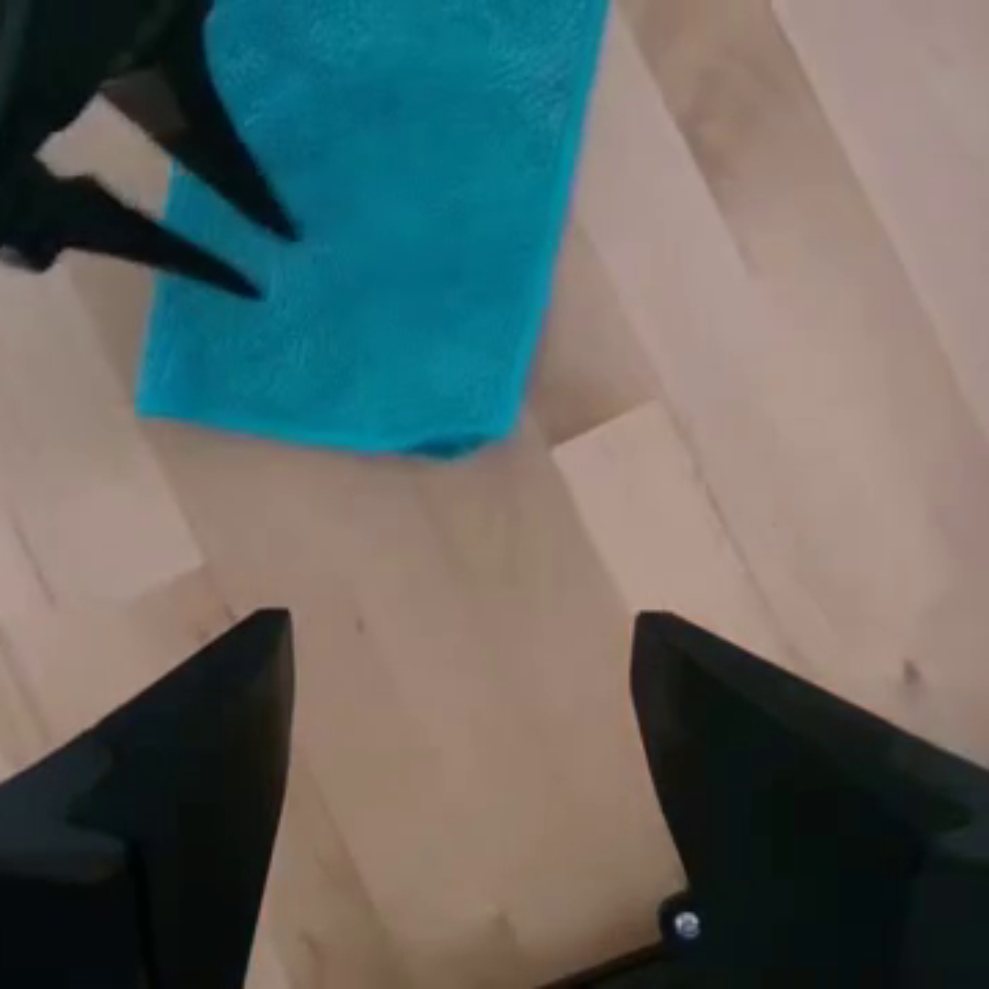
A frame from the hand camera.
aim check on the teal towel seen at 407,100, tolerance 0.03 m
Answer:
no
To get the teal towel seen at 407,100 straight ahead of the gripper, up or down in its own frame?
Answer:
up
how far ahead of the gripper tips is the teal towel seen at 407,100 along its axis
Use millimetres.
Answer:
272
